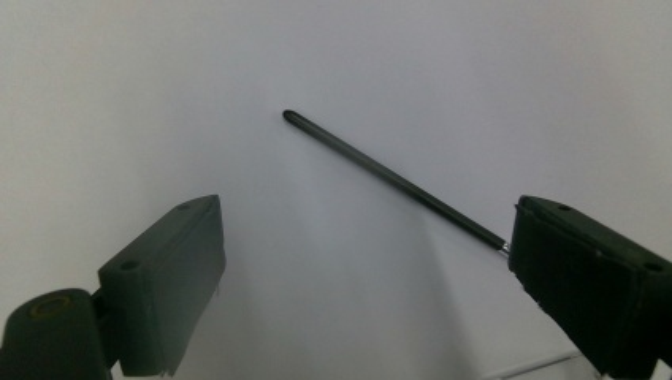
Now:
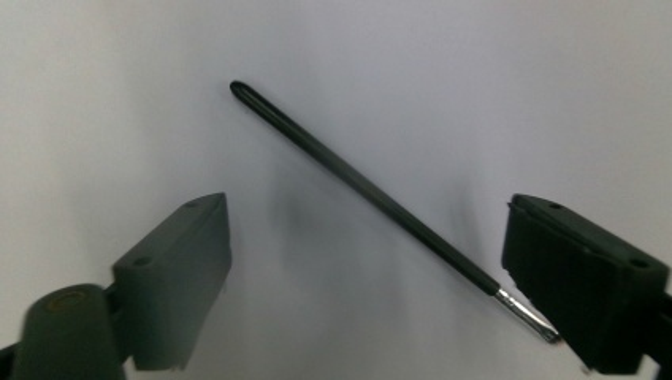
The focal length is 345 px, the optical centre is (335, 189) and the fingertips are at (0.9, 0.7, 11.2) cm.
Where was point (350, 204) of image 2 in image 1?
[378, 192]
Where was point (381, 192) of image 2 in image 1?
[406, 181]
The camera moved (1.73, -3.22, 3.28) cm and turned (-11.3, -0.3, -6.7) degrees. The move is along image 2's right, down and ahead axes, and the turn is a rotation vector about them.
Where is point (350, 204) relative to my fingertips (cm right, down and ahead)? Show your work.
In image 1: (378, 192)
Lens distortion: small
Corrected for the turn = (378, 192) rotated by (11.3, 0.3, 6.7) degrees = (384, 129)
Disparity in y = 129 - 204 = -75 px
Pixels from centre = 129 - 189 = -60 px
Depth = (focal length · move down - pixels from centre · move ahead) / disparity = (345 · (-3.22) - (-60) · 3.28) / (-75) = (-1110.9 - (-196.8)) / (-75) = -914.1 / (-75) = 12.2 cm
Right of the camera = (x - centre x) · depth / focal length = (350 - 335) · 12.2 / 345 = 0.5 cm
Down from the camera = (y - centre y) · depth / focal length = (204 - 189) · 12.2 / 345 = 0.5 cm
Offset = (right, down, depth) - fingertips = (0.5, 0.5, 12.2) - (0.9, 0.7, 11.2) = (-0.4, -0.2, 1.0) cm
Would the fingertips close on that exact spot? maybe
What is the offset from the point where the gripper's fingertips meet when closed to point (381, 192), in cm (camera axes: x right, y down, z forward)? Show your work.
In image 1: (406, 181)
Lens distortion: small
Corrected for the turn = (406, 181) rotated by (11.3, 0.3, 6.7) degrees = (414, 121)
Disparity in y = 121 - 192 = -71 px
Pixels from centre = 121 - 189 = -68 px
Depth = (focal length · move down - pixels from centre · move ahead) / disparity = (345 · (-3.22) - (-68) · 3.28) / (-71) = (-1110.9 - (-223.04)) / (-71) = -887.86 / (-71) = 12.5 cm
Right of the camera = (x - centre x) · depth / focal length = (381 - 335) · 12.5 / 345 = 1.7 cm
Down from the camera = (y - centre y) · depth / focal length = (192 - 189) · 12.5 / 345 = 0.1 cm
Offset = (right, down, depth) - fingertips = (1.7, 0.1, 12.5) - (0.9, 0.7, 11.2) = (0.8, -0.6, 1.3) cm
Would the fingertips close on that exact spot? maybe
